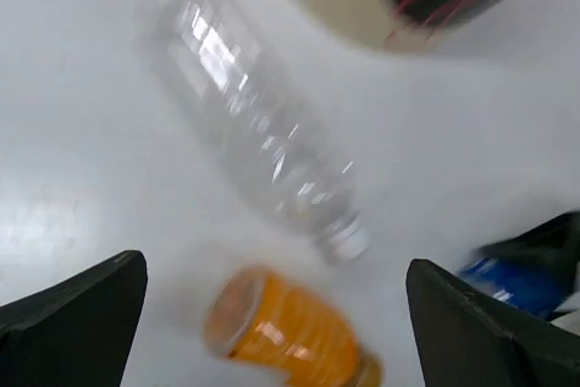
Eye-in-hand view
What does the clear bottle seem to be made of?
Clear plastic

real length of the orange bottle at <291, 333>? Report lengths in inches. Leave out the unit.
4.9

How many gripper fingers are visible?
There are two gripper fingers visible.

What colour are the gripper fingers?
The gripper fingers are black.

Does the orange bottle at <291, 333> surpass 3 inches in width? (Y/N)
N

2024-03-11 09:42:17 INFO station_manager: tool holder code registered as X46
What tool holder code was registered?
The registered tool holder code was X46.

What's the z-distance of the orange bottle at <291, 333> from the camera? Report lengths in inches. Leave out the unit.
10.8

